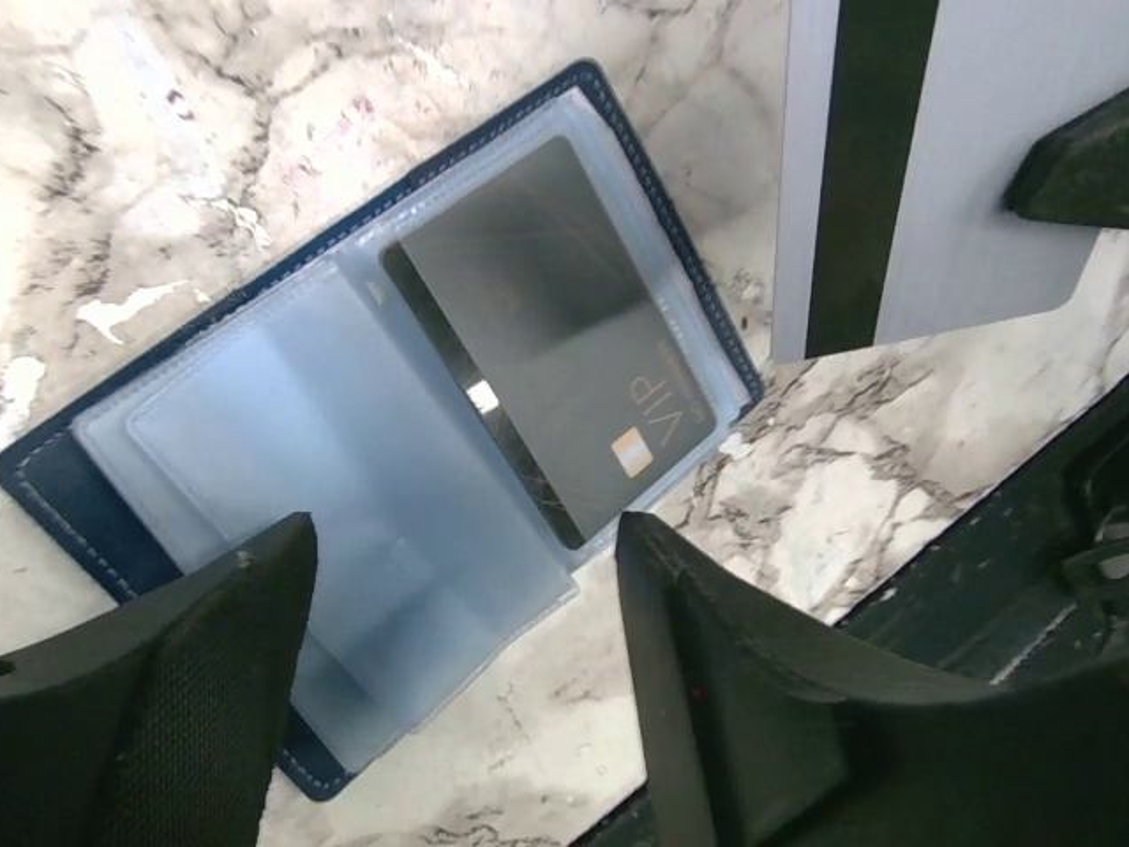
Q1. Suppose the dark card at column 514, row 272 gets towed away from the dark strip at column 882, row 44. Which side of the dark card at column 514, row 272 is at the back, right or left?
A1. Right

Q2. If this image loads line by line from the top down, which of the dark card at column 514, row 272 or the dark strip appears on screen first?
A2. The dark strip

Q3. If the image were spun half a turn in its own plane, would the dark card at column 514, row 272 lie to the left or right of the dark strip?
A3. Right

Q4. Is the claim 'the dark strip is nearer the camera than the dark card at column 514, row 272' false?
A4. No

